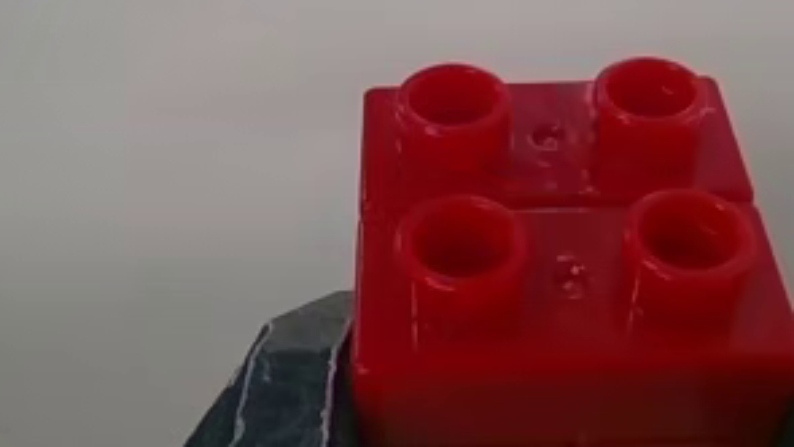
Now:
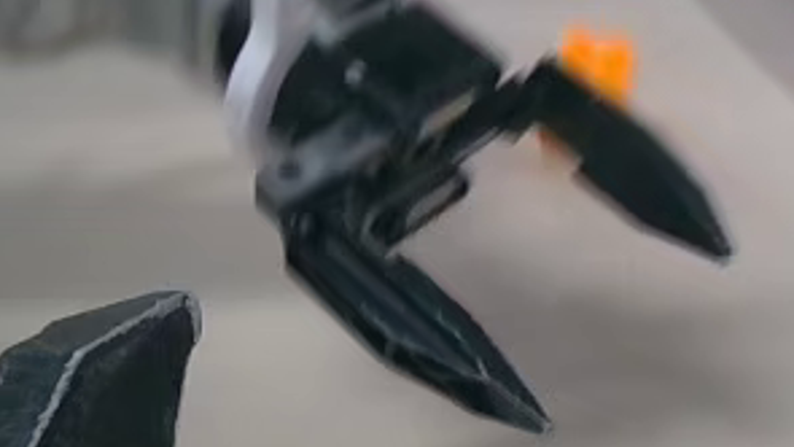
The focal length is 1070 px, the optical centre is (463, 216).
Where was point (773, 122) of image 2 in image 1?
out of view
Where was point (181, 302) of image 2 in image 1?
on the gripper
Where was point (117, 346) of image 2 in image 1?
on the gripper
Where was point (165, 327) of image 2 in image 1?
on the gripper
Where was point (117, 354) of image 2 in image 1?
on the gripper
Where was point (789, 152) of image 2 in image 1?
out of view
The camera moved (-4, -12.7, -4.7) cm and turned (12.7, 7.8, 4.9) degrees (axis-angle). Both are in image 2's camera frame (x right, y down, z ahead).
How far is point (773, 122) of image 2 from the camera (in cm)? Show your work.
Same point in image 1: out of view, so can't triangulate
Depth by eye ~ 43.1 cm
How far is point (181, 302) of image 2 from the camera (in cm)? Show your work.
Same point in image 1: it moves with the camera, so can't triangulate
Depth by eye ~ 9.9 cm
